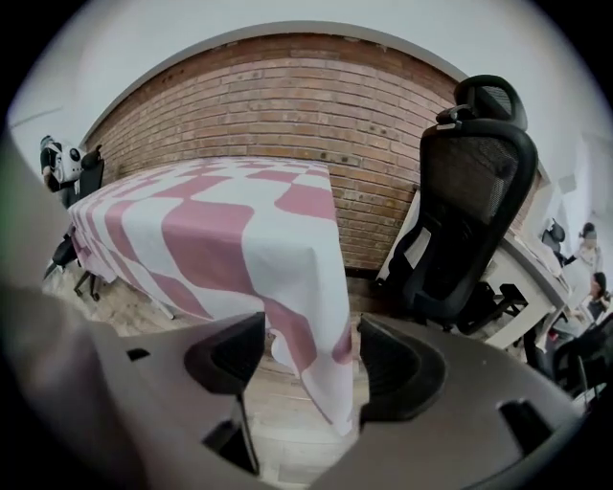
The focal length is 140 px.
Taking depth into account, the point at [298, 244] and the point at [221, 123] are 39.1 in apart.
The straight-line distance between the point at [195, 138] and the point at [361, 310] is 60.9 in.
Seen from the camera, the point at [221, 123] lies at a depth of 23.8 in.
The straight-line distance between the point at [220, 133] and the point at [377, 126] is 33.7 in.
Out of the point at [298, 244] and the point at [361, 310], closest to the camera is the point at [298, 244].
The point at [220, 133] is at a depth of 25.0 in.
